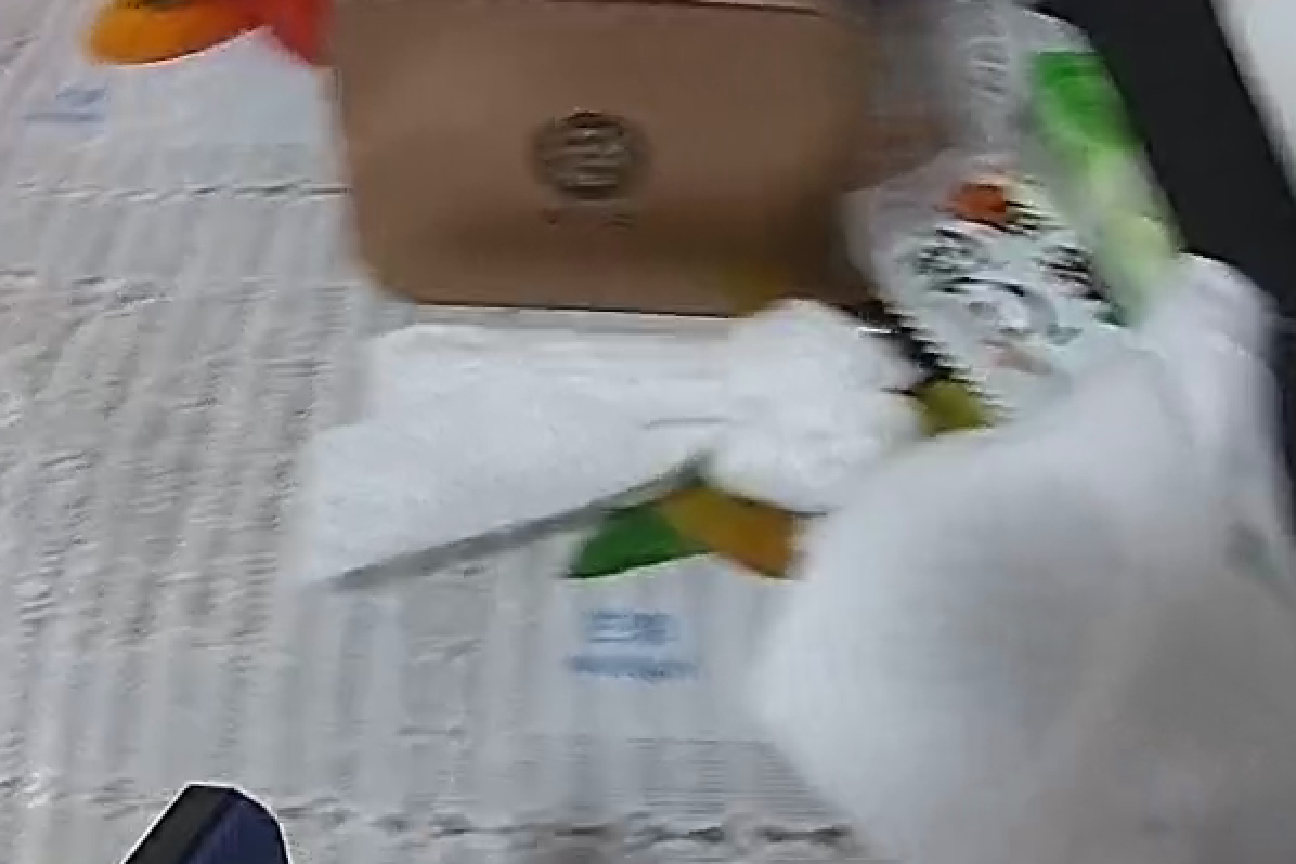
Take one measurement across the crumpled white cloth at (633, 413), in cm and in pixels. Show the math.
Actual size ~ 9.2 cm
Opposite edges: (301, 465), (903, 372)
Size in the image = sqrt((903 - 301)**2 + (465 - 372)**2) = 609 px
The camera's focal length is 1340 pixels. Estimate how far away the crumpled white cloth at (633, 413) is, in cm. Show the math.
Depth = focal length * actual size / size in the image = 1340 * 9.2 / 609 = 20.2 cm
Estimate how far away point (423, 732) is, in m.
0.167
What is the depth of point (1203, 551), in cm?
14.0
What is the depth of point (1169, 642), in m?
0.135
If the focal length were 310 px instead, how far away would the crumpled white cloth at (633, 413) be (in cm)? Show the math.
Depth = focal length * actual size / size in the image = 310 * 9.2 / 609 = 4.7 cm
